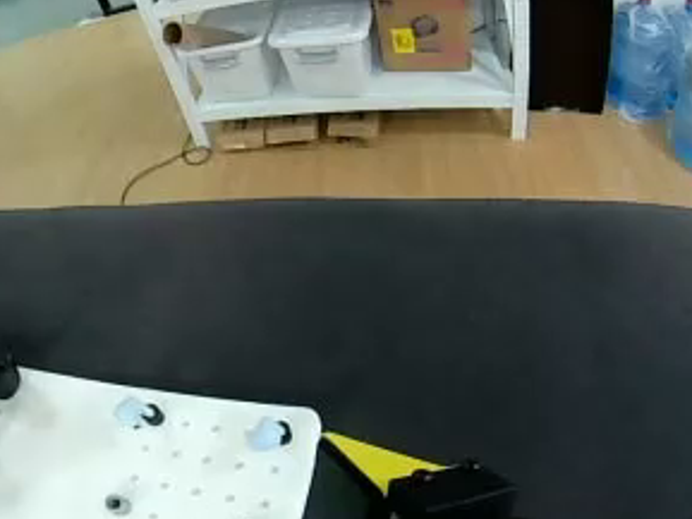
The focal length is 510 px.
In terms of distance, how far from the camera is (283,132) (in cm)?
168.4

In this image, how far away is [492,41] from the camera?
5.677 ft

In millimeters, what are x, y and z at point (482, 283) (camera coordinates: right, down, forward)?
(93, 15, 331)

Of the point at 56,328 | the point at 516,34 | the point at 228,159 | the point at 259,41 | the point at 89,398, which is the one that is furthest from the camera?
the point at 228,159

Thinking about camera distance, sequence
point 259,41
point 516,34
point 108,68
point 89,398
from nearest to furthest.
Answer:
point 89,398 → point 516,34 → point 259,41 → point 108,68

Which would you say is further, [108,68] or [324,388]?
[108,68]

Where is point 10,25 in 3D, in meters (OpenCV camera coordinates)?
(-2.441, -1.922, 3.017)

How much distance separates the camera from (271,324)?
0.326m

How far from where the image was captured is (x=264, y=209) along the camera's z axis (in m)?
0.403

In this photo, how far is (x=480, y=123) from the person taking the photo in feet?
5.476

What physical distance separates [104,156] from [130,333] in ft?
5.729

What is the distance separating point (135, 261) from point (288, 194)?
118.2cm

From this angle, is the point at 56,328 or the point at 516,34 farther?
the point at 516,34

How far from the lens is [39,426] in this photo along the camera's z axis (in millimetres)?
274

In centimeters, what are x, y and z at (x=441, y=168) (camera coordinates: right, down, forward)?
(30.9, -27.2, 154.6)

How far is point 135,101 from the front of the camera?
207.5 centimetres

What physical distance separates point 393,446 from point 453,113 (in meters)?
1.614

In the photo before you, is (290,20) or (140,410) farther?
(290,20)

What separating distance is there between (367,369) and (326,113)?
1.576 metres

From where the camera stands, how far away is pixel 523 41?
136.6cm

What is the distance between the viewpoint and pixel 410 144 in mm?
1630

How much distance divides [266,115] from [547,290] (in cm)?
145.7

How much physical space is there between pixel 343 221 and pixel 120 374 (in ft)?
0.640
